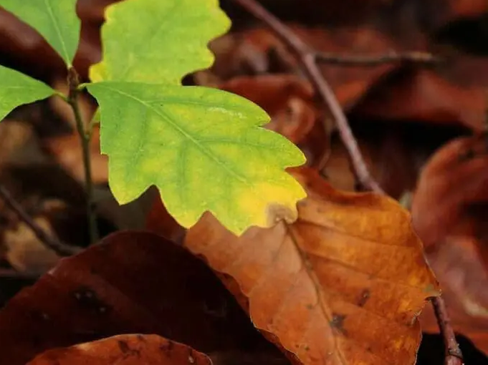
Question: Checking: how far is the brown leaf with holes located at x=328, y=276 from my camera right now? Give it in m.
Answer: 0.231 meters

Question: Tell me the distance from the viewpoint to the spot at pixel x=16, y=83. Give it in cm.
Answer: 22.7 centimeters

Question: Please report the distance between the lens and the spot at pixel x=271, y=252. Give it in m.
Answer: 0.236 meters

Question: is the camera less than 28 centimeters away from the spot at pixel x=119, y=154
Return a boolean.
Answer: true

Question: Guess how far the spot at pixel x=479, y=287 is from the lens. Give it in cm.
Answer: 26.1 centimeters

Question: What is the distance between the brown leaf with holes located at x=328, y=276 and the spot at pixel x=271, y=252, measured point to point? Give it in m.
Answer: 0.013 meters

